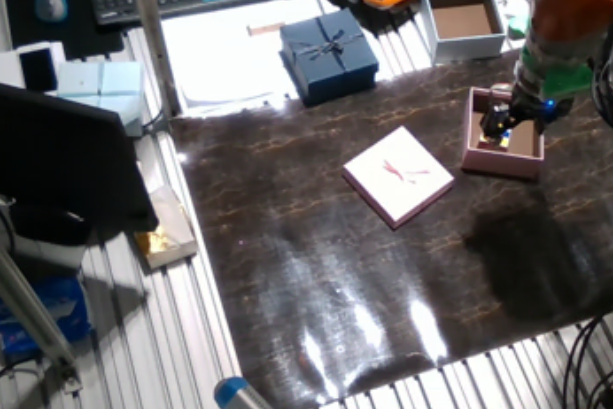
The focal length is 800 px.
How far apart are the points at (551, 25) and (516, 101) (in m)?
0.205
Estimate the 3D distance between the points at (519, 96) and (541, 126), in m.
0.147
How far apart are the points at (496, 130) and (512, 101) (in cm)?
6.2
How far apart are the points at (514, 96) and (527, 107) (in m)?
0.027
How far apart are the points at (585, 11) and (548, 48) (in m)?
0.101
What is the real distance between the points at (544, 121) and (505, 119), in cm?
9.1
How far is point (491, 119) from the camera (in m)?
1.244
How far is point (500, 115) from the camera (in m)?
1.233
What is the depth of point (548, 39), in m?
1.061
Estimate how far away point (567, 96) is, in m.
1.259
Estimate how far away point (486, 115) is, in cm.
125.8
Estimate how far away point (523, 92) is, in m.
1.195
